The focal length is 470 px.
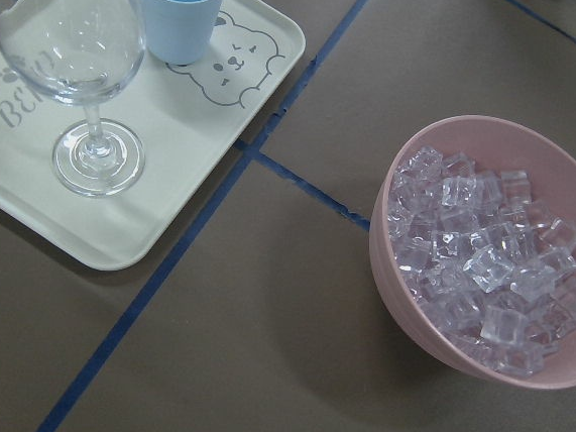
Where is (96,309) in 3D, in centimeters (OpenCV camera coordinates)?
(-13.6, 6.6, 33.1)

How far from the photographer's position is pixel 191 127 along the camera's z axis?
40.7 cm

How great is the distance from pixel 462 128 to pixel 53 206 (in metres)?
0.322

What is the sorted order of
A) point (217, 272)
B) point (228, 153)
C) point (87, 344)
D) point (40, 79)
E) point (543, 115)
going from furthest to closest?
point (543, 115) → point (228, 153) → point (217, 272) → point (87, 344) → point (40, 79)

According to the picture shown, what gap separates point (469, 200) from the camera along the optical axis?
0.372m

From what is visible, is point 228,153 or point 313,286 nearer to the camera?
point 313,286

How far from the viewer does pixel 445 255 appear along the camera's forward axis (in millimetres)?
350

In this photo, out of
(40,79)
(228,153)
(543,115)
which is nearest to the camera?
(40,79)

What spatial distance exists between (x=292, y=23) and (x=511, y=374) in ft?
1.205

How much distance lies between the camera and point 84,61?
9.32 inches

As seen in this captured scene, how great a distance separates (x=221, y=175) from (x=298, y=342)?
151mm

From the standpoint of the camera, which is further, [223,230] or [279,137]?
[279,137]

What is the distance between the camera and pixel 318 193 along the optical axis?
1.361 feet

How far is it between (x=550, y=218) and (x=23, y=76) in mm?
394

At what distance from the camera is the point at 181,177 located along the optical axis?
386 mm

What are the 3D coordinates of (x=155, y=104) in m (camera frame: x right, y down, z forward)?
(-0.115, -0.097, 0.407)

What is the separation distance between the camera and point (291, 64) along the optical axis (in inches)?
17.74

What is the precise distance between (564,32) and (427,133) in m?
0.382

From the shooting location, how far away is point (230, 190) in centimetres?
39.4

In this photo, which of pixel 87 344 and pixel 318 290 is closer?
pixel 87 344

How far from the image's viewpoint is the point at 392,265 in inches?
11.76

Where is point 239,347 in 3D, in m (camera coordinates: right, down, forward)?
(-0.036, 0.097, 0.346)

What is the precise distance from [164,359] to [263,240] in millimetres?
119
